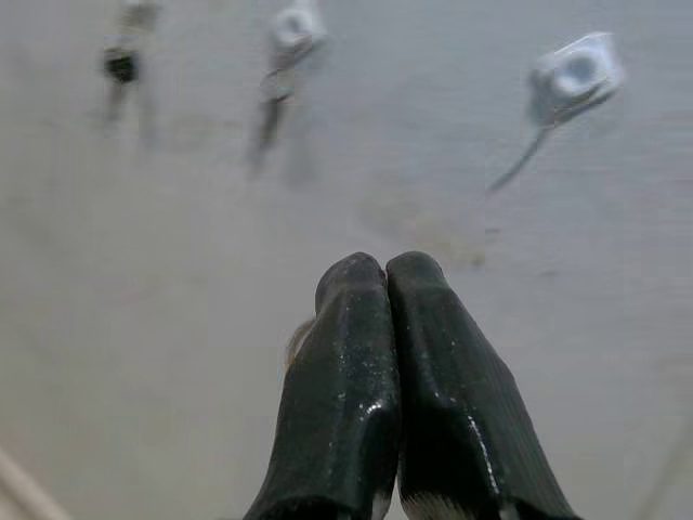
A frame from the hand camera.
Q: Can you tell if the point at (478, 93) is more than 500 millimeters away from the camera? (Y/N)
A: N
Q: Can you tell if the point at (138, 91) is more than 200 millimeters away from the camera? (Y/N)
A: Y
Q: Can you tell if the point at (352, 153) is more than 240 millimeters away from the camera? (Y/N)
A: Y
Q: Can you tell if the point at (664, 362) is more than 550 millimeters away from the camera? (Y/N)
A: N
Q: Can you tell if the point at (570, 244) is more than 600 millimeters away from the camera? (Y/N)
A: N
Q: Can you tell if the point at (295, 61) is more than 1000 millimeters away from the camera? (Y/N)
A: N
